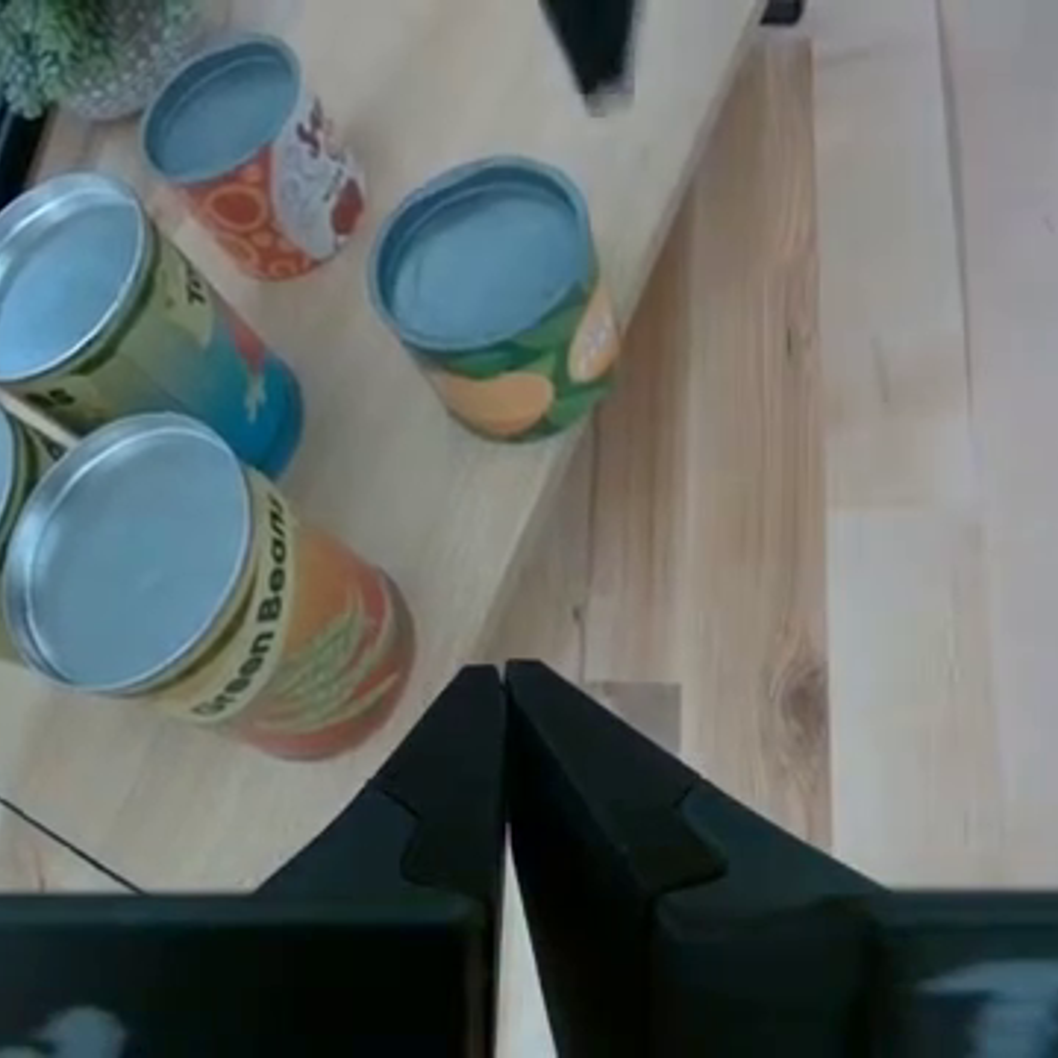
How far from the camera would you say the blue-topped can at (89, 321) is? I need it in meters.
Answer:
The blue-topped can at (89, 321) sits 0.253 meters from the camera.
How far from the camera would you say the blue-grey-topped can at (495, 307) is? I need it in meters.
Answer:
The blue-grey-topped can at (495, 307) sits 0.259 meters from the camera.
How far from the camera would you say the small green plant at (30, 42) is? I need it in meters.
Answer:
The small green plant at (30, 42) sits 0.426 meters from the camera.
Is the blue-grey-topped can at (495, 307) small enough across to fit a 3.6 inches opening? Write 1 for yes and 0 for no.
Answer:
1
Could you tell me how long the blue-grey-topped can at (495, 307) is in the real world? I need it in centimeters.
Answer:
The actual length of the blue-grey-topped can at (495, 307) is close to 8.1 centimeters.
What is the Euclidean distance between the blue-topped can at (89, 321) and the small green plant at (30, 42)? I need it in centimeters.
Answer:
As the crow flies, the blue-topped can at (89, 321) to the small green plant at (30, 42) is 25.4 centimeters.
